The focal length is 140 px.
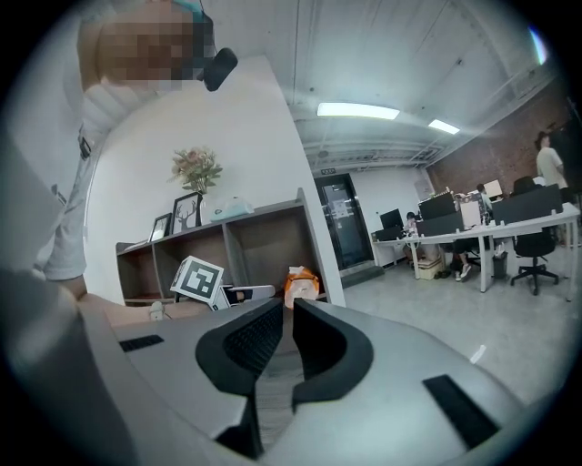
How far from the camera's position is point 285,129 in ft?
1.953

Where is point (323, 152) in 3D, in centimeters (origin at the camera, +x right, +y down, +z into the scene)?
(65.6, -157.0, 251.2)

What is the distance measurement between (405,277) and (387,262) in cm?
87.3

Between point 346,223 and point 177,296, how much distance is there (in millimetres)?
3326

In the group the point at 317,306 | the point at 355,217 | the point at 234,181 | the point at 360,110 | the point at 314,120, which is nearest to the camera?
the point at 317,306

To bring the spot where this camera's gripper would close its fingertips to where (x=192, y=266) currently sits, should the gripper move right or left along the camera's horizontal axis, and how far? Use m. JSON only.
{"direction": "left", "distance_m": 0.155}

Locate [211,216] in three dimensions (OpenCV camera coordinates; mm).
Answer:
(-251, -45, 400)

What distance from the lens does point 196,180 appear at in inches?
16.48

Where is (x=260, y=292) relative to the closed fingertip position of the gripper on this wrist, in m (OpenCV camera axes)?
(-0.055, 0.075, 0.158)

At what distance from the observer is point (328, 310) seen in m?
0.089

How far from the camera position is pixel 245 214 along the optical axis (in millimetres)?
398

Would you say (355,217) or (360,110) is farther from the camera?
(355,217)

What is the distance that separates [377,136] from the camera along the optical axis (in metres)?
2.145

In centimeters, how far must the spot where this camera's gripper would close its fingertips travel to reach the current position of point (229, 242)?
32.8

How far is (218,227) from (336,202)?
3.143 metres

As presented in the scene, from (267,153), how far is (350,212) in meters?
3.026

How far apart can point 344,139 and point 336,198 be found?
1366mm

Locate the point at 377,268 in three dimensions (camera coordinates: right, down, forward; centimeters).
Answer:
(195.5, 84.3, 272.8)

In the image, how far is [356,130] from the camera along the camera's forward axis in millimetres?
1994

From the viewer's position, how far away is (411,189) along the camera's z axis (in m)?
3.141

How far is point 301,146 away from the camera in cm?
58.1

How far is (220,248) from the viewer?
0.500 meters

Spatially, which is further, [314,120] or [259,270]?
[314,120]

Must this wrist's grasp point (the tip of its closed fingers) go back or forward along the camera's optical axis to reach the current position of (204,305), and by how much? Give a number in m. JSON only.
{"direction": "forward", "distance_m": 0.072}

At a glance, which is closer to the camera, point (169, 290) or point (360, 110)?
point (169, 290)

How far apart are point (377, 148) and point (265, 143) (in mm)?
3202

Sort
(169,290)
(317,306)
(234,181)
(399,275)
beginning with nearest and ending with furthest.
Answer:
1. (317,306)
2. (169,290)
3. (234,181)
4. (399,275)
